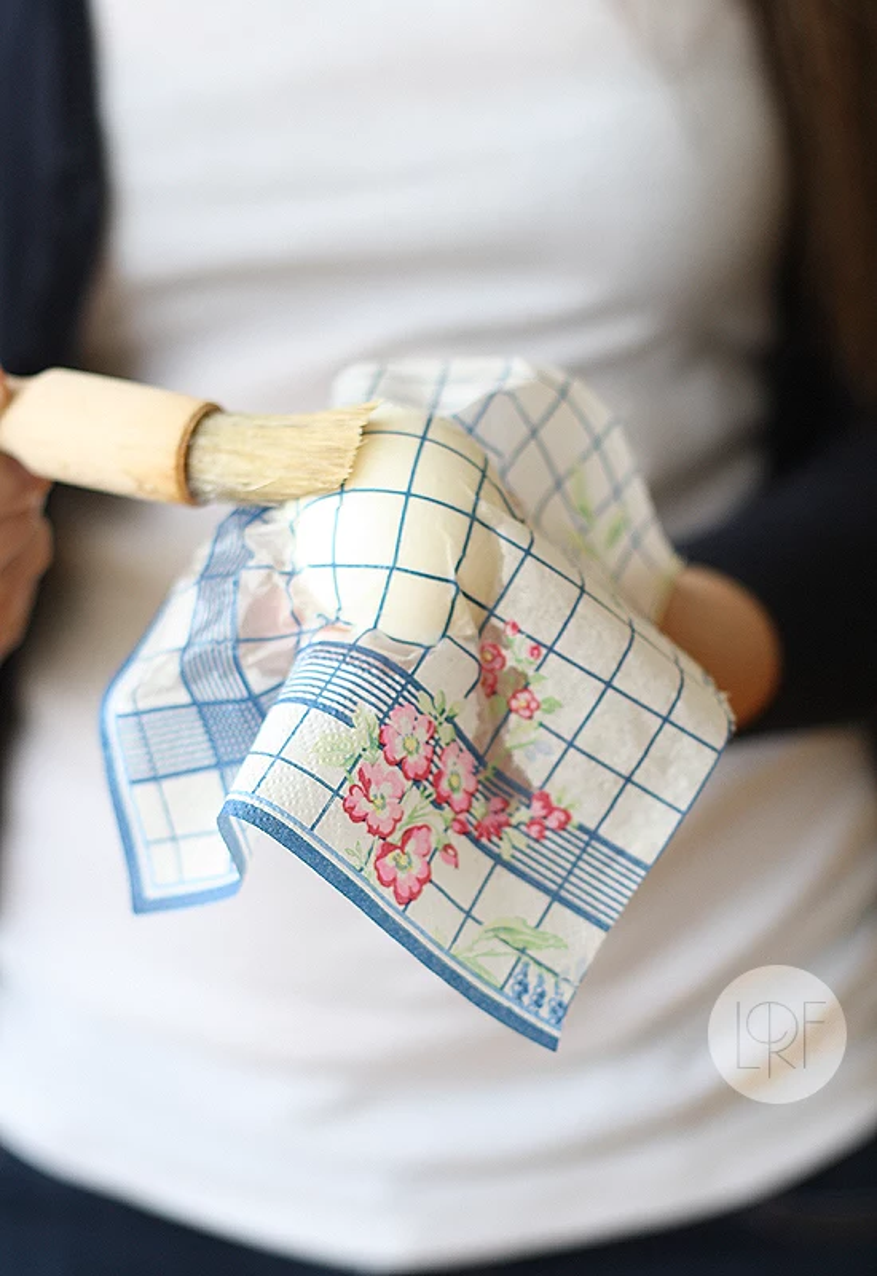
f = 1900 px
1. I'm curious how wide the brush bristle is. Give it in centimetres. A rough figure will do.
2
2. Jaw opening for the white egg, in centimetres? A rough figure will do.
5
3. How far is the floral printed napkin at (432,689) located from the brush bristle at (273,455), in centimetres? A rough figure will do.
7
